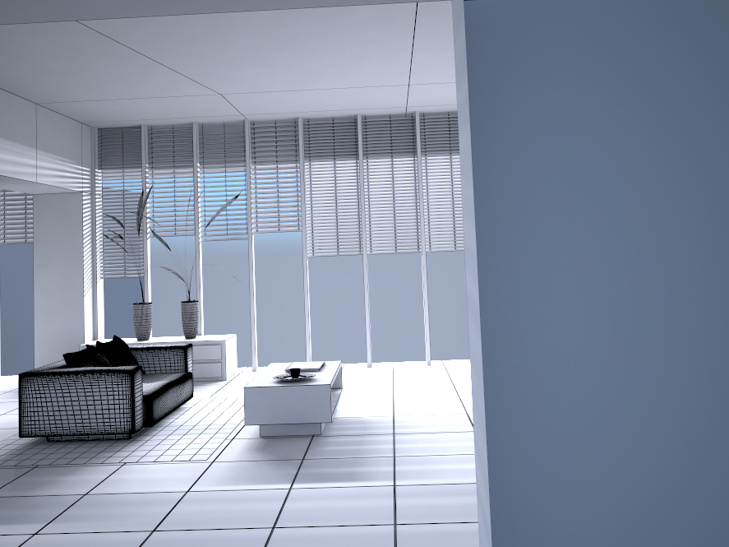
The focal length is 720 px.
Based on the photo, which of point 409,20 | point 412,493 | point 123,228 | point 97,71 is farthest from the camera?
point 123,228

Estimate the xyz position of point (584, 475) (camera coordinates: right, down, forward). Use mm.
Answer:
(747, 678, 2537)

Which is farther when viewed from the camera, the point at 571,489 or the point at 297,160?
the point at 297,160

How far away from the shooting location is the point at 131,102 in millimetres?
7569

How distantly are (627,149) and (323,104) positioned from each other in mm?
5947

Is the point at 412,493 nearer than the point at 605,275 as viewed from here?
No

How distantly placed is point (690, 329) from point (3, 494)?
3.94 metres

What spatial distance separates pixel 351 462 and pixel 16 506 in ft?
6.47

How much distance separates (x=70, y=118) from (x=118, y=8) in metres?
6.39

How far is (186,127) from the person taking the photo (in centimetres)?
909

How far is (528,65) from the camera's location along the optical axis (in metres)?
2.51

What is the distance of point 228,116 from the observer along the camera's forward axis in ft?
28.0

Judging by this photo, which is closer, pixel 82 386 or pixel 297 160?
pixel 82 386

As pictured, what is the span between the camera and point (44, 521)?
3.96 m

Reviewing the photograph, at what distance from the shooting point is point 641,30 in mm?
2489

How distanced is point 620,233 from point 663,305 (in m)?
0.28

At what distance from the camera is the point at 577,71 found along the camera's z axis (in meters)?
2.50

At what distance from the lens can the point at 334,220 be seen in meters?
8.87

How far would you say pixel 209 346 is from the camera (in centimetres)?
823

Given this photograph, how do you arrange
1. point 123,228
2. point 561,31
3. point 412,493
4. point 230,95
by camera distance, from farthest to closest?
point 123,228, point 230,95, point 412,493, point 561,31

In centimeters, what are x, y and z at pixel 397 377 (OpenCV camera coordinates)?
(35, 112, 796)

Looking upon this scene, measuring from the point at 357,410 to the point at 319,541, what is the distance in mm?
2884

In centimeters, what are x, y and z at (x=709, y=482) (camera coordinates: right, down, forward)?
(116, 70, 252)
